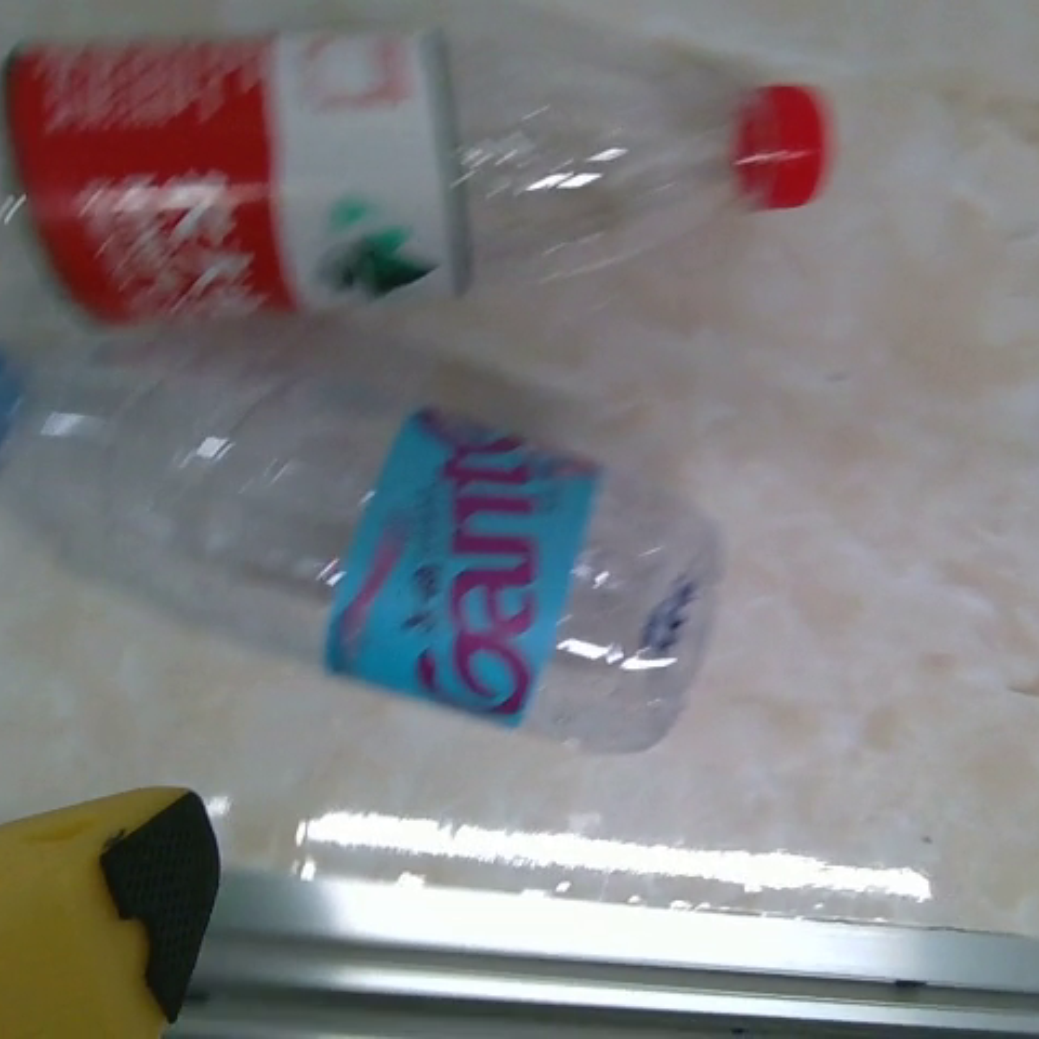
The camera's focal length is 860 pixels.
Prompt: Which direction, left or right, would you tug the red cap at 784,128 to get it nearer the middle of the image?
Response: left

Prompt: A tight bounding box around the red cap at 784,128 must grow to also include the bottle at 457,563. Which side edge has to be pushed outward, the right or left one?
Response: left

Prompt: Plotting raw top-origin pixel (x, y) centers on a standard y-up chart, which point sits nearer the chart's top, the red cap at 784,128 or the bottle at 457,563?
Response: the bottle

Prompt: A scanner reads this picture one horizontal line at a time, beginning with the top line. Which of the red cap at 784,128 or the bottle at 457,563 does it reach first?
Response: the red cap

